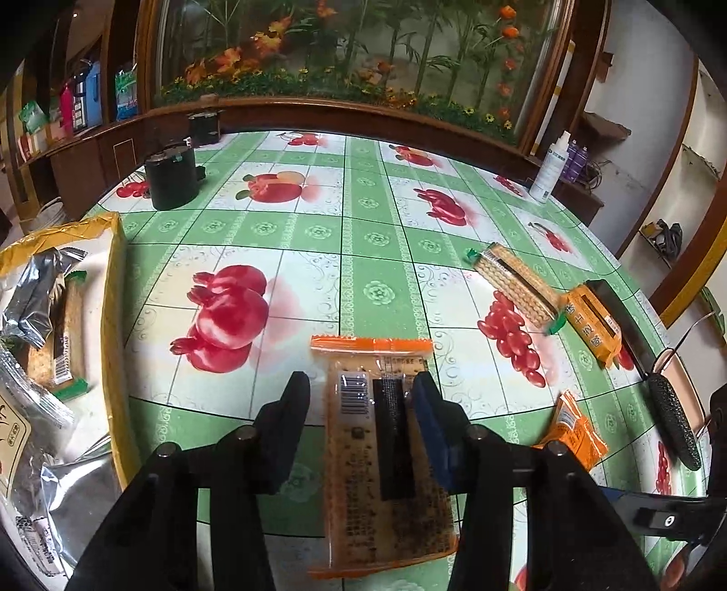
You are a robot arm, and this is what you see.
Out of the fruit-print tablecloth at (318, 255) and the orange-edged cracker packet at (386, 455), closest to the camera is the orange-edged cracker packet.
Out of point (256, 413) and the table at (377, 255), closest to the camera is point (256, 413).
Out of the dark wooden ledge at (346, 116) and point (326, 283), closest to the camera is point (326, 283).
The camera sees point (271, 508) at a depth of 10 cm.
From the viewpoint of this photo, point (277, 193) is 28 cm away.
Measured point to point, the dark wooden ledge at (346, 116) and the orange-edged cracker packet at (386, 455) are 118 cm apart.
